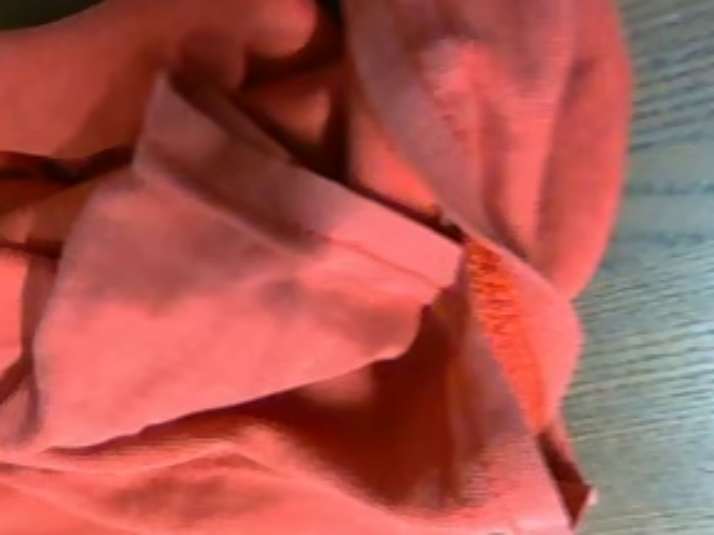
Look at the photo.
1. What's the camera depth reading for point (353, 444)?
Approx. 0.167m.
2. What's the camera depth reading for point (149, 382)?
Approx. 0.158m.
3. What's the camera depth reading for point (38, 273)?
Approx. 0.165m.
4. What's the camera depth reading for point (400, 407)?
Approx. 0.168m.
